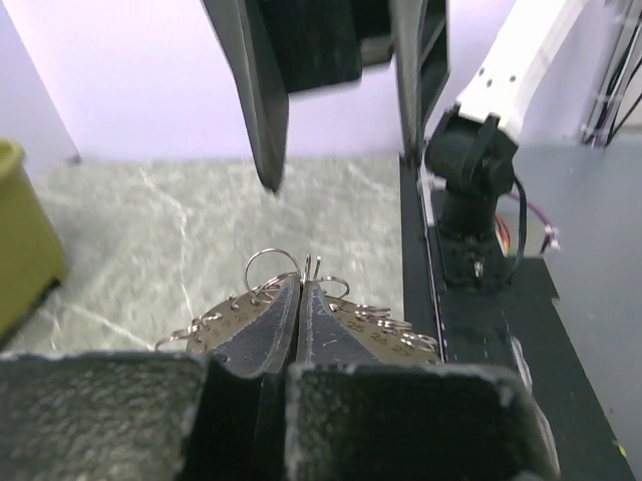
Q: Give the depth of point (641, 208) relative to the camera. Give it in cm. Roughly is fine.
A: 51
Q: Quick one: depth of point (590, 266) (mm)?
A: 432
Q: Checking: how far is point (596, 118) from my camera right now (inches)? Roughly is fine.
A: 25
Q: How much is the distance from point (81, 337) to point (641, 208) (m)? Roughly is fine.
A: 0.70
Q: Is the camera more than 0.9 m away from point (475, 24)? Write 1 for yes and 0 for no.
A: 0
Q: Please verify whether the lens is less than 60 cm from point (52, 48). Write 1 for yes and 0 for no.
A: 0
